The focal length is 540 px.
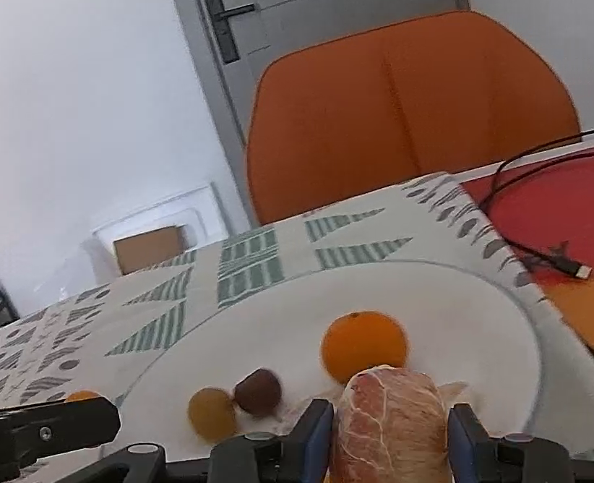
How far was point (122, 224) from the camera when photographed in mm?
1793

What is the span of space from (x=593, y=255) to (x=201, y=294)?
30.4 centimetres

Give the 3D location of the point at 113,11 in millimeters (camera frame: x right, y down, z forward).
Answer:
(-614, -735, 1563)

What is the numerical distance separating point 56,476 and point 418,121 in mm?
673

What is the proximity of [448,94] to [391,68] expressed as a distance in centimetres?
9.6

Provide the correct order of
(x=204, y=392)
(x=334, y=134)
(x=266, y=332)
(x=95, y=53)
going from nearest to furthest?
(x=204, y=392) < (x=266, y=332) < (x=334, y=134) < (x=95, y=53)

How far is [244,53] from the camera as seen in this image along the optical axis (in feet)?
5.320

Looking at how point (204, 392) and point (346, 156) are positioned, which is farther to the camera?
point (346, 156)

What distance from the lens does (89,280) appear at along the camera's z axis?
1656 millimetres

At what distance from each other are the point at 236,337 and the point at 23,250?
5.901ft

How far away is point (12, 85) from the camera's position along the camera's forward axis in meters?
1.621

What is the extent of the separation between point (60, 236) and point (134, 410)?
5.672ft

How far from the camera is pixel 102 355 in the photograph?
1.349ft

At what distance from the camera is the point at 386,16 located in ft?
5.222

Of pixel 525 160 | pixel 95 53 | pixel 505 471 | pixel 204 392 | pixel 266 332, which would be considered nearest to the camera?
pixel 505 471

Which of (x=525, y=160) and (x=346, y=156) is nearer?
(x=525, y=160)

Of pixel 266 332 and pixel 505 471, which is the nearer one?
pixel 505 471

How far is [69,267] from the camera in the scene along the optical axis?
1.665 meters

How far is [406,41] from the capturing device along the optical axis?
78.1 cm

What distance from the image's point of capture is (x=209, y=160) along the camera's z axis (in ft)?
5.730

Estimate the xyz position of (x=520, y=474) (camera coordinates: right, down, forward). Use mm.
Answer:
(39, 42, 83)

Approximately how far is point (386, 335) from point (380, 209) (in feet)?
0.830

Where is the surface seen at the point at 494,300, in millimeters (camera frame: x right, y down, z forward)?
(91, 27, 237)
